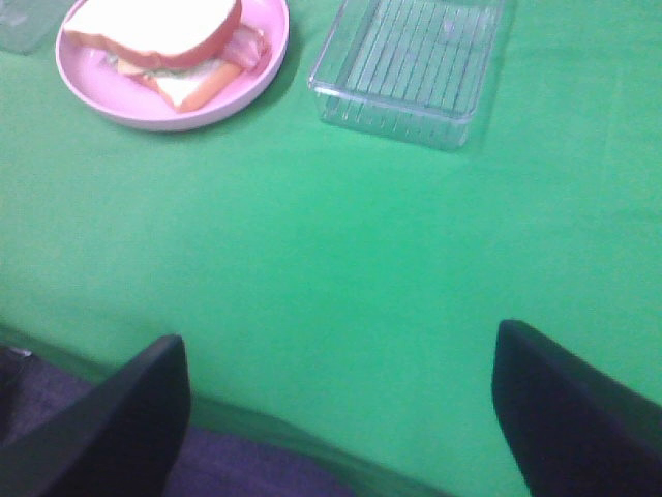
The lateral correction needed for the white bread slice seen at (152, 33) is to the left.
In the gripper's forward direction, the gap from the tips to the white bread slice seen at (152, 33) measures 36cm.
